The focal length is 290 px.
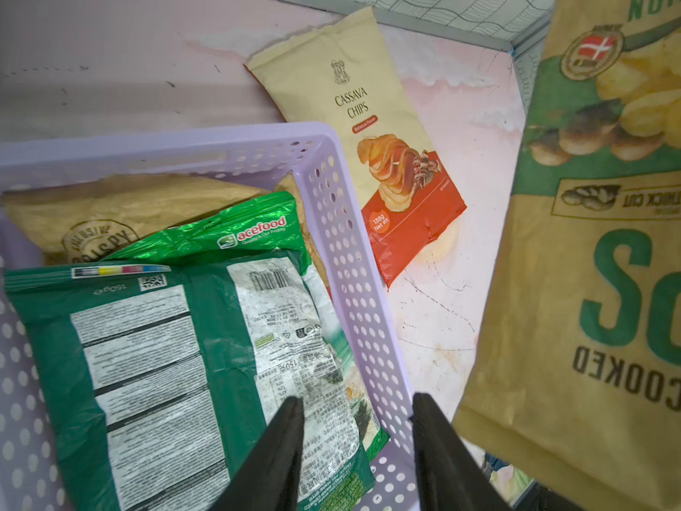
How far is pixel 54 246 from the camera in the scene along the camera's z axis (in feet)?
0.64

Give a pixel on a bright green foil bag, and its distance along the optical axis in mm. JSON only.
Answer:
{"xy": [238, 229], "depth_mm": 250}

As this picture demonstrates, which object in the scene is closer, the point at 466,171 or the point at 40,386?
the point at 40,386

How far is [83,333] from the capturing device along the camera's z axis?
193 mm

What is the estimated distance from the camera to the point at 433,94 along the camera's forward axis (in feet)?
1.48

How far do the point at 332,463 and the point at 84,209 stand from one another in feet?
0.80

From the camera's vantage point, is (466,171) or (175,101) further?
(466,171)

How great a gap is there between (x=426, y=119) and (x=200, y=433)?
454mm

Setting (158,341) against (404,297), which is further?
(404,297)

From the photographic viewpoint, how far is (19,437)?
169mm

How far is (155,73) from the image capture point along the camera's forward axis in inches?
10.96

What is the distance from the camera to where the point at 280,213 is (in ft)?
0.85

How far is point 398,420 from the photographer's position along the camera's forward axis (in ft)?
0.96

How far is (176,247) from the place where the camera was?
23.3 cm

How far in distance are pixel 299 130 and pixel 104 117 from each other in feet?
0.55

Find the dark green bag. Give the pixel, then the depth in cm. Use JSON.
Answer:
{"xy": [166, 363], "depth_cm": 20.9}

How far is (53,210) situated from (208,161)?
0.10 m

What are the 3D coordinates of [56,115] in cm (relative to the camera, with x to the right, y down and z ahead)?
(-22.7, -10.6, 24.4)

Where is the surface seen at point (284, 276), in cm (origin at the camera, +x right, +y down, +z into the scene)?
(-5.0, 1.7, 26.3)
